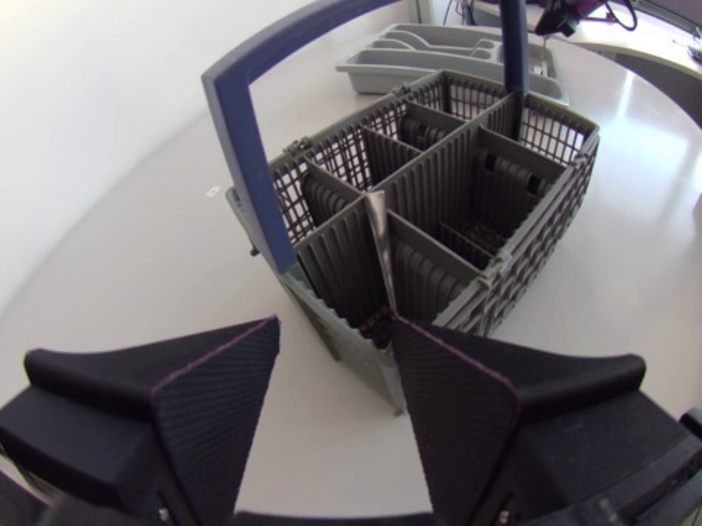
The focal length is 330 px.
Prompt: Say the depth of point [75, 253].
Response: ~39.9 cm

Prompt: I'd like to know which is nearer the camera: point [190, 161] or point [348, 465].
Response: point [348, 465]

Prompt: camera to point [174, 50] distance pls
Response: ~48.3 cm

